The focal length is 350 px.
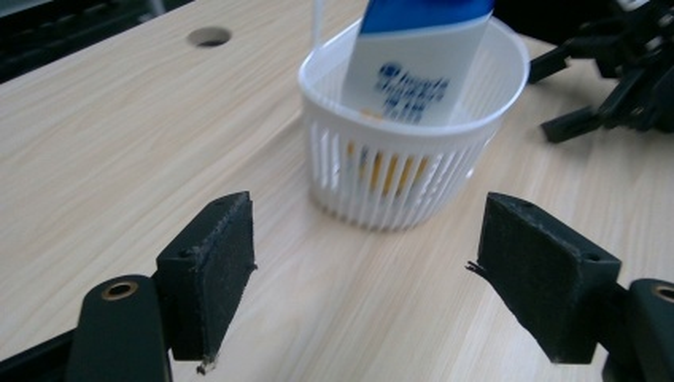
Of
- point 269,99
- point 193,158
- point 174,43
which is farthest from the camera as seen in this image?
point 174,43

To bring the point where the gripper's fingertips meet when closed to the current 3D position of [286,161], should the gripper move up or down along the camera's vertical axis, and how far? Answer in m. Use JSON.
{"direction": "up", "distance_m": 0.031}

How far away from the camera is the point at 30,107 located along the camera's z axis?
30.8cm

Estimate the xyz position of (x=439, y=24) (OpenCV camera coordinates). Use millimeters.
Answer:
(57, -91, 187)

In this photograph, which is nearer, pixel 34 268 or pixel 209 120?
pixel 34 268

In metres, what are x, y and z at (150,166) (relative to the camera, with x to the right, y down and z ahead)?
(-0.148, -0.019, 0.275)

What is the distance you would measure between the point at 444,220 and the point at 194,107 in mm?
245

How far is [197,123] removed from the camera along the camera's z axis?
0.309 meters

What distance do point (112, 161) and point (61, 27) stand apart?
72.43 inches

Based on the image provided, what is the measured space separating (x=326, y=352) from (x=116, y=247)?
6.12 inches

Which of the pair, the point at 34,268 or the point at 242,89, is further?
the point at 242,89

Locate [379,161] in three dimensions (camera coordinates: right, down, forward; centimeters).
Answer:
(2.5, -1.6, 19.5)

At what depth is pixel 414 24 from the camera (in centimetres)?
18.9

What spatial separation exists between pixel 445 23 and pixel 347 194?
0.376ft

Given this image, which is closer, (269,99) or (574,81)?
(269,99)

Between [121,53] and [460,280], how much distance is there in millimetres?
403

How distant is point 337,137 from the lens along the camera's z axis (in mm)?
190

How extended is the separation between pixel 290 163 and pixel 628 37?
1.000 ft

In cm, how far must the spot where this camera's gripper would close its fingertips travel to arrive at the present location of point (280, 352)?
12.7

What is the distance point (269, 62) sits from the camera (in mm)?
376

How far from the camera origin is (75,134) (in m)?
0.292

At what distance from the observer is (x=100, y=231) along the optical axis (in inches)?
9.29

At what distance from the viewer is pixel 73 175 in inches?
10.42

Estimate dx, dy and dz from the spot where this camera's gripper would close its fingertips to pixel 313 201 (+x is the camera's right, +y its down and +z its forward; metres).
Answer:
(-0.027, 0.002, 0.151)

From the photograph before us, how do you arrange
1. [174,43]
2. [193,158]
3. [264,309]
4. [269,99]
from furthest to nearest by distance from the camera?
[174,43] > [269,99] > [193,158] > [264,309]

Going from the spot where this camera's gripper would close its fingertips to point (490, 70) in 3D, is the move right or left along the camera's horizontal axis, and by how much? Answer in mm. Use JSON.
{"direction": "right", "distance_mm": 103}

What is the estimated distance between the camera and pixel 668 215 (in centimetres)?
27.8
